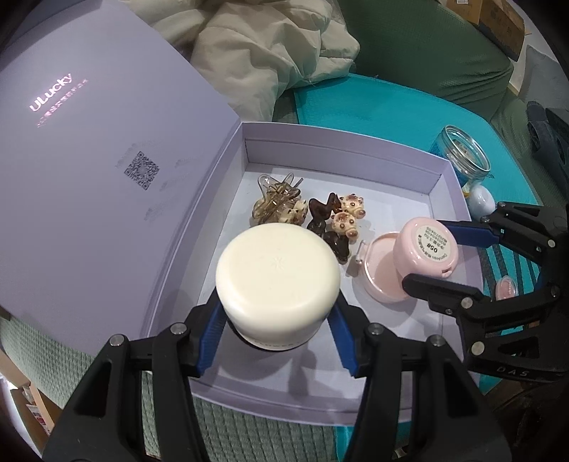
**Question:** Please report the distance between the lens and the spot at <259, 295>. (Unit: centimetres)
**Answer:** It's 8 cm away.

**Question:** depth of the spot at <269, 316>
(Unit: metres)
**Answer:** Around 0.08 m.

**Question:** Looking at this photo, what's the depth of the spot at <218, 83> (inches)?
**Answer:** Roughly 8 in from the viewpoint.

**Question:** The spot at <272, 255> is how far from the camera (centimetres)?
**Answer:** I'd estimate 9 cm.

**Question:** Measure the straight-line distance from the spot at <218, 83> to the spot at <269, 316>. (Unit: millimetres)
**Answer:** Estimated: 233 mm.

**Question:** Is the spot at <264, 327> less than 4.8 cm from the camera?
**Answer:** no

